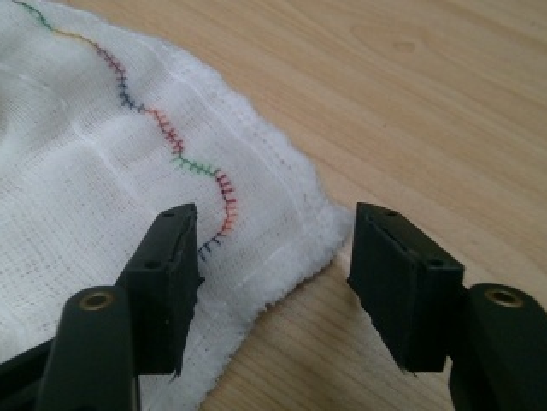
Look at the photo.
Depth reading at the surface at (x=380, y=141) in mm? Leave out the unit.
139
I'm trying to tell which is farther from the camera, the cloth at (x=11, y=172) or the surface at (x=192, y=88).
surface at (x=192, y=88)
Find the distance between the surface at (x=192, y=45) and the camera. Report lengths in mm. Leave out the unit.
151
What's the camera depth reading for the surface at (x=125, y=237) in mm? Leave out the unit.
93
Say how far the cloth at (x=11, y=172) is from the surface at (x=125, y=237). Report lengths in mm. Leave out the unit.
37
